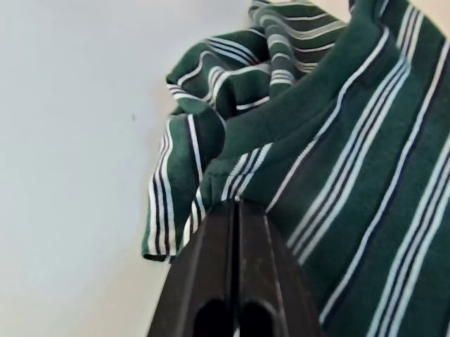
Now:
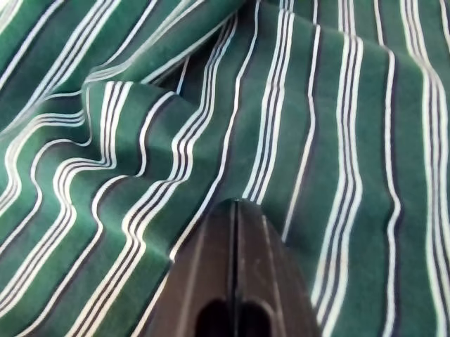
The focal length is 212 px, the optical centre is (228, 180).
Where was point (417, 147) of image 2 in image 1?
out of view
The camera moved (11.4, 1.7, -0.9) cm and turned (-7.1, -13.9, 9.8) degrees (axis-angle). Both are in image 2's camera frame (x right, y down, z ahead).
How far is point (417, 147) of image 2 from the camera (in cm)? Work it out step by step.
Same point in image 1: out of view, so can't triangulate
Estimated depth ≈ 10.1 cm
